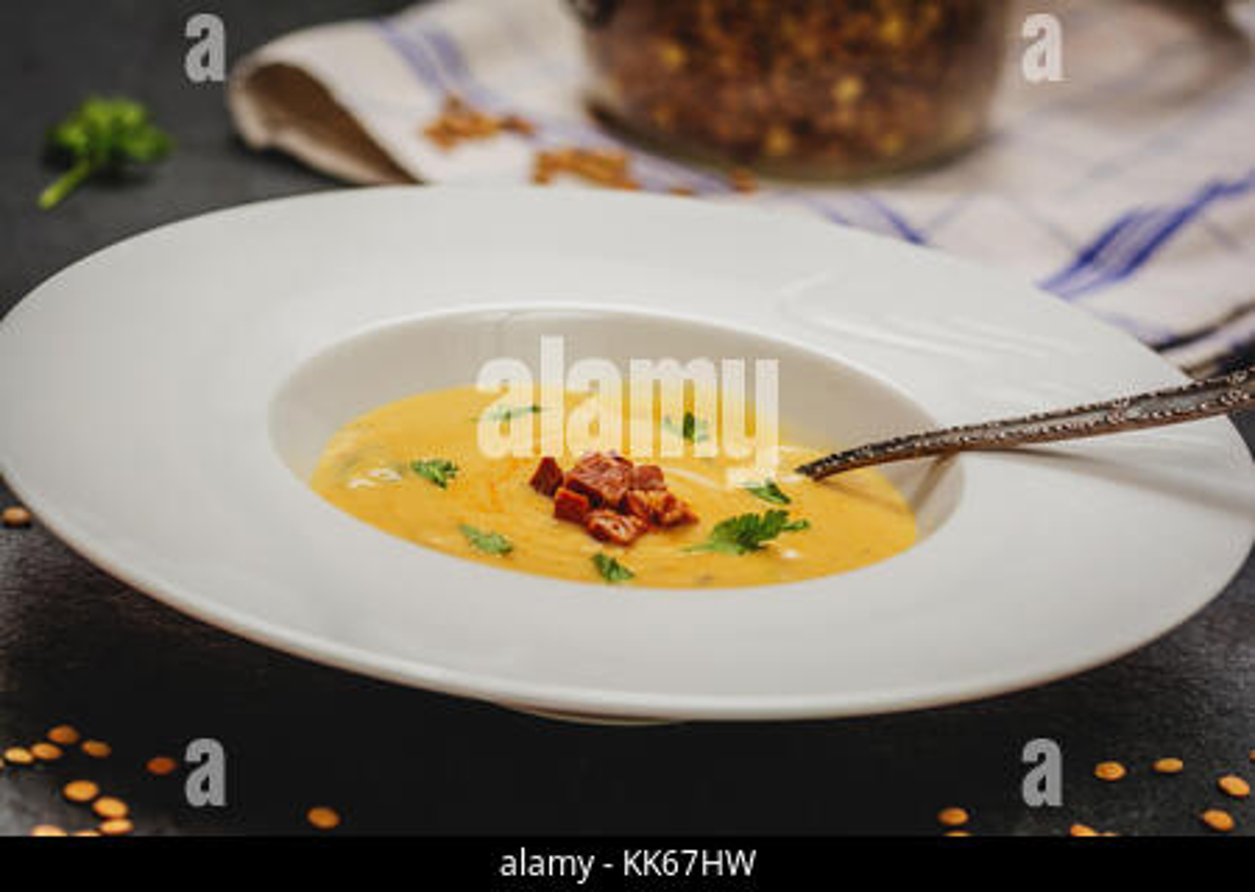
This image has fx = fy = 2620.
### the depth at the green parsley leaf near (x=101, y=143)? Give it in inches.
31.4

### Quick check: how far is the green parsley leaf near (x=101, y=143) from the parsley garnish near (x=748, y=533)? Give it in inches.
12.9

### Please estimate the real-world length of the parsley garnish near (x=748, y=533), taking its longest visible dimension. Give it in inches.
1.0

